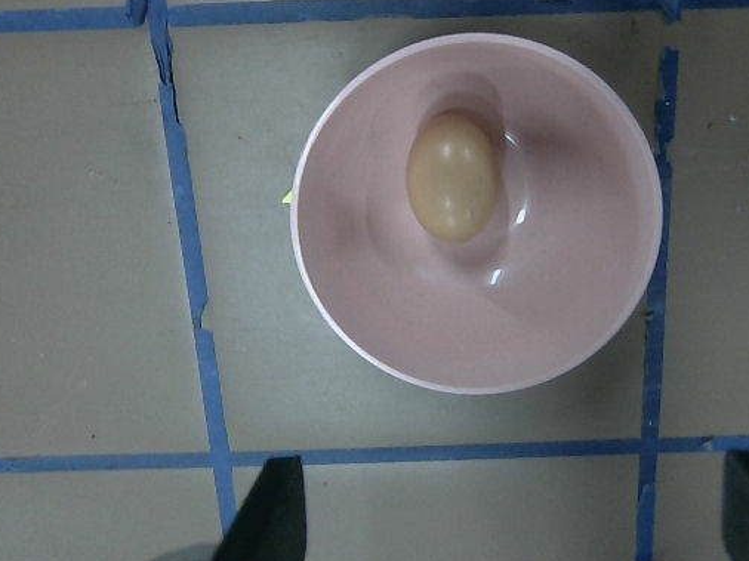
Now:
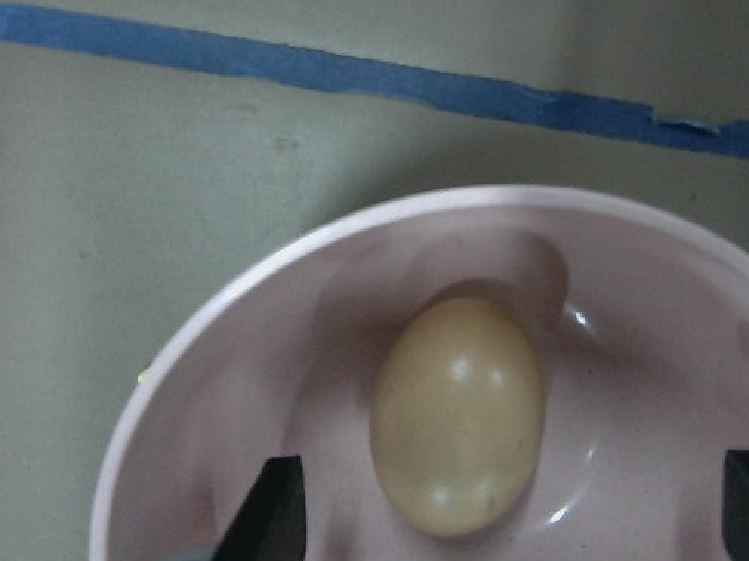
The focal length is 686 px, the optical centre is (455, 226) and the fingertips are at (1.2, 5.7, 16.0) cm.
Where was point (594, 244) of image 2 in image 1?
[505, 71]
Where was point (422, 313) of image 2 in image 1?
[425, 131]
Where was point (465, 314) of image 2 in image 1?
[445, 123]
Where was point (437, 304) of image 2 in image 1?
[431, 123]
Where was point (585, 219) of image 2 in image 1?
[493, 53]
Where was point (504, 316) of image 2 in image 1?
[465, 119]
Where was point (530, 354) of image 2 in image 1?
[484, 136]
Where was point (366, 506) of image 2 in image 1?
[416, 243]
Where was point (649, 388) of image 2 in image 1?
[558, 151]
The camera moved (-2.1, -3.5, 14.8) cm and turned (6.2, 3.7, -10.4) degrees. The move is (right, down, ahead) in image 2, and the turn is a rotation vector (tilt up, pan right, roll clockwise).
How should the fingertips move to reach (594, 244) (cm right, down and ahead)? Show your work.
In image 1: (505, 71)
Lens distortion: small
Corrected for the turn = (505, 71) rotated by (-6.2, -3.7, 10.4) degrees = (480, 155)
Shift in x = 480 - 594 = -114 px
Pixels from centre = 480 - 455 = 25 px
Depth = (focal length · move right - pixels from centre · move ahead) / shift = (686 · (-2.1) - 25 · 14.8) / (-114) = (-1440.6 - 370) / (-114) = -1810.6 / (-114) = 15.9 cm
Right of the camera = (x - centre x) · depth / focal length = (594 - 455) · 15.9 / 686 = 3.2 cm
Down from the camera = (y - centre y) · depth / focal length = (244 - 226) · 15.9 / 686 = 0.4 cm
From the fingertips = (right, down, depth) - fingertips = (3.2, 0.4, 15.9) - (1.2, 5.7, 16.0) = (2.0, -5.3, -0.1) cm
Between the fingers? no
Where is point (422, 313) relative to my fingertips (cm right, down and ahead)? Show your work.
In image 1: (425, 131)
Lens distortion: small
Corrected for the turn = (425, 131) rotated by (-6.2, -3.7, 10.4) degrees = (392, 197)
Shift in y = 197 - 313 = -116 px
Pixels from centre = 197 - 226 = -29 px
Depth = (focal length · move down - pixels from centre · move ahead) / shift = (686 · (-3.5) - (-29) · 14.8) / (-116) = (-2401 - (-429.2)) / (-116) = -1971.8 / (-116) = 17.0 cm
Right of the camera = (x - centre x) · depth / focal length = (422 - 455) · 17.0 / 686 = -0.8 cm
Down from the camera = (y - centre y) · depth / focal length = (313 - 226) · 17.0 / 686 = 2.2 cm
From the fingertips = (right, down, depth) - fingertips = (-0.8, 2.2, 17.0) - (1.2, 5.7, 16.0) = (-2.0, -3.5, 1.0) cm
Between the fingers? no
